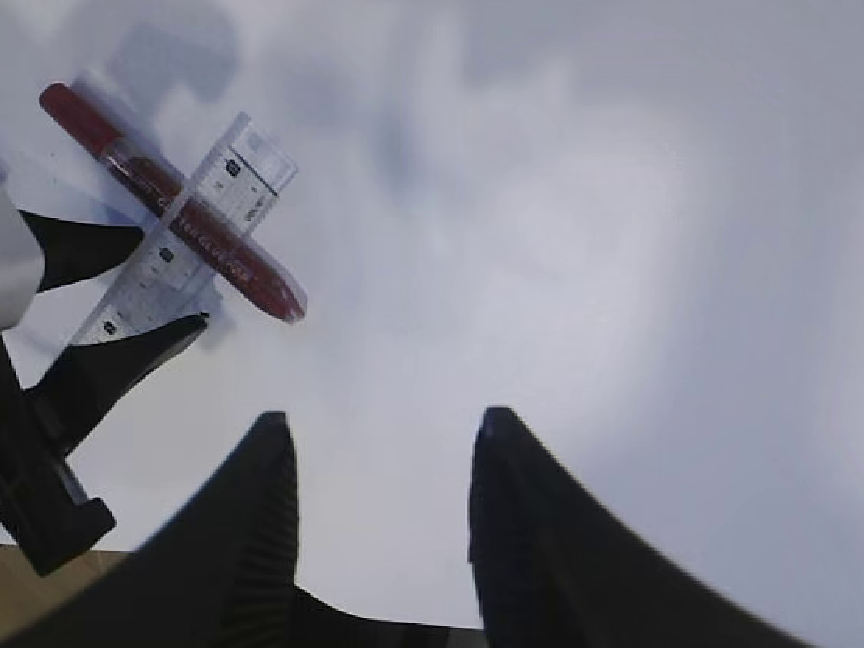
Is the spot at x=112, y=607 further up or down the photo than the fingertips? down
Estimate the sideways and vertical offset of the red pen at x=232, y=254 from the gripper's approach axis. 52 mm to the left; 40 mm down
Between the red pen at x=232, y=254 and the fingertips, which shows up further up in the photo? the red pen at x=232, y=254
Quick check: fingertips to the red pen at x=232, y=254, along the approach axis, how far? about 166 mm
